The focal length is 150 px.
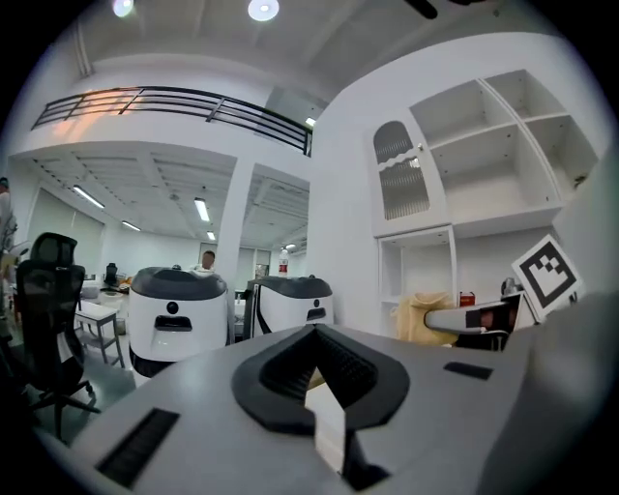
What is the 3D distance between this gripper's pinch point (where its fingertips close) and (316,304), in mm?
862

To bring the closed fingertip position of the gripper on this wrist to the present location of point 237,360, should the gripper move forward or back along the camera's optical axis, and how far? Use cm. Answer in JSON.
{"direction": "back", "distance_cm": 5.3}

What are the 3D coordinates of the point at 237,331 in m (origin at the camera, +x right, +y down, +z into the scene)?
(-0.803, 0.877, 1.368)

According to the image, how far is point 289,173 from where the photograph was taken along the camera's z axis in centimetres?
177.3

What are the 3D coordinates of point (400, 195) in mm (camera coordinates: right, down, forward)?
(355, -218, 511)

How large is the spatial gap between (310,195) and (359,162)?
0.83 m

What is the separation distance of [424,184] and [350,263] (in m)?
0.79

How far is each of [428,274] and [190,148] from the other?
2.39 metres

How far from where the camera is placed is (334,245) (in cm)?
133.4

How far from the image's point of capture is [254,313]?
0.92 m

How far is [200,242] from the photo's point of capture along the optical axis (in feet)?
15.38

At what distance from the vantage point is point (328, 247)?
4.625ft

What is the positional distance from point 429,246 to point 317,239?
1122 millimetres

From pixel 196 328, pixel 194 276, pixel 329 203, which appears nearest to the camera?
pixel 196 328

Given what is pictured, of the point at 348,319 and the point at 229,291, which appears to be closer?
the point at 348,319

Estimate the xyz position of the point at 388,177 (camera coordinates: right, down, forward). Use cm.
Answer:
(33.5, -32.0, 55.9)

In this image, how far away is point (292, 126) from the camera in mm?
2133

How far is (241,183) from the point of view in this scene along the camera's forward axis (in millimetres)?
1423

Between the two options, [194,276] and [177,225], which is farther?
[177,225]

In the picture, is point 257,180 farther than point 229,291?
Yes

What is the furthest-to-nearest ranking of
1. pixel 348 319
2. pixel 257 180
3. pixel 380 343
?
pixel 257 180
pixel 348 319
pixel 380 343

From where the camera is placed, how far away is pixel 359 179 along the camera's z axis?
3.742 ft

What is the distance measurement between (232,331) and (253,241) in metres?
4.29

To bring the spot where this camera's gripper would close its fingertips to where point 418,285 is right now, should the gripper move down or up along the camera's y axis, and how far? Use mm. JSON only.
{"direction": "down", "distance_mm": 121}

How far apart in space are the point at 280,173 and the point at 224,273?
1.38m

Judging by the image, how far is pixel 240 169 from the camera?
1.43 metres

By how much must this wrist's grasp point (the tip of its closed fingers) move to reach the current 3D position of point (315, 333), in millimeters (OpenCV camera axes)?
(-5, 8, -10)
